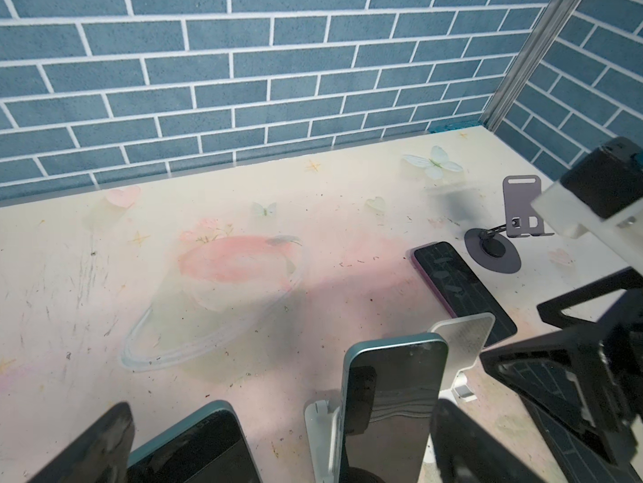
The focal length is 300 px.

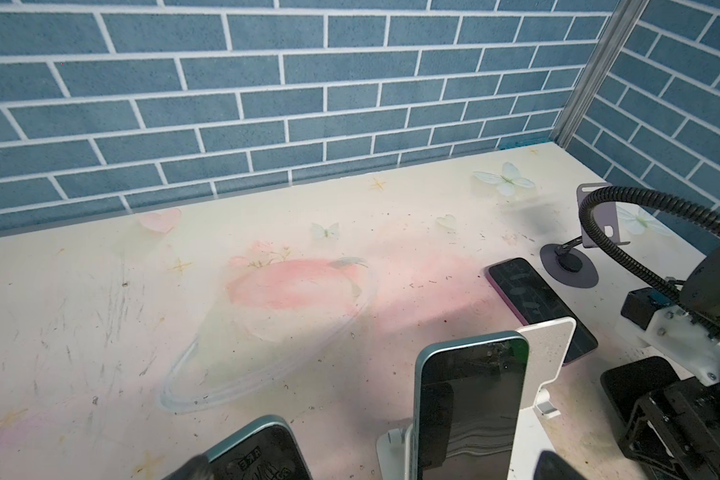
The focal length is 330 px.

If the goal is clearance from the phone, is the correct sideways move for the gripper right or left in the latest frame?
left
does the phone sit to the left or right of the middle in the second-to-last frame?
right
